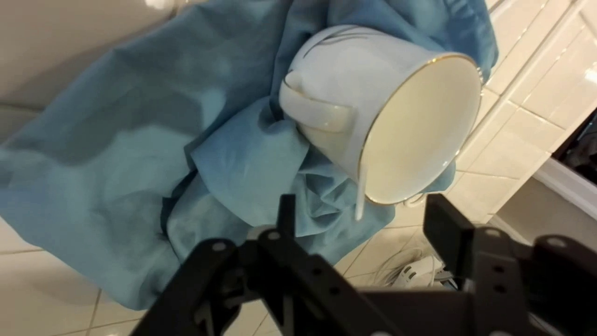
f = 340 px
the cup located at (355, 65) real width: 7.9 cm.
the cup located at (355, 65) depth from viewpoint: 17.5 cm.
